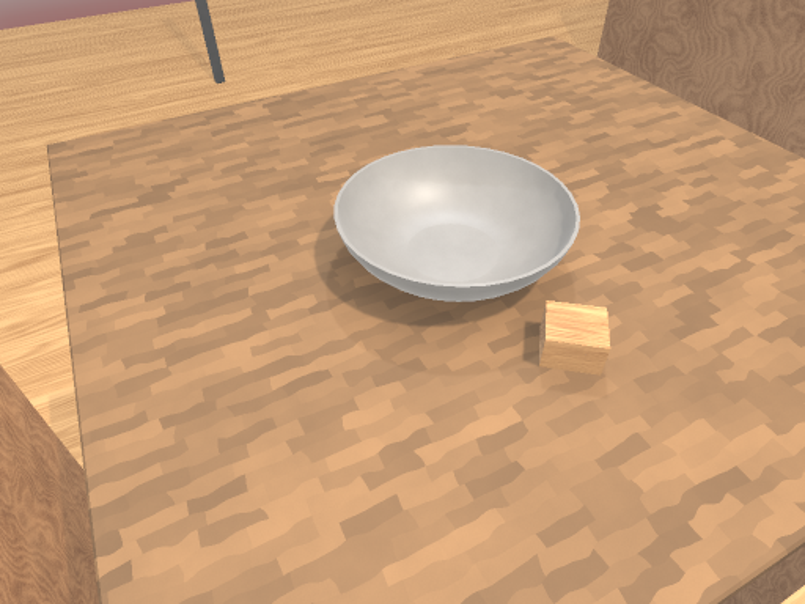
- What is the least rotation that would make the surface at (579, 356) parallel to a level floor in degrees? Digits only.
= 90
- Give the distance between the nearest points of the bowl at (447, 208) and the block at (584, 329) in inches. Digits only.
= 0.7
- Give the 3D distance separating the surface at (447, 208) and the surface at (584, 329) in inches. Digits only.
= 7.7
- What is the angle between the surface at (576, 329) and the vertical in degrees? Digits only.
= 90
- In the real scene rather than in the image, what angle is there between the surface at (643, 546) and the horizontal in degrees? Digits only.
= 0
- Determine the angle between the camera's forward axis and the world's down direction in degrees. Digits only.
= 46
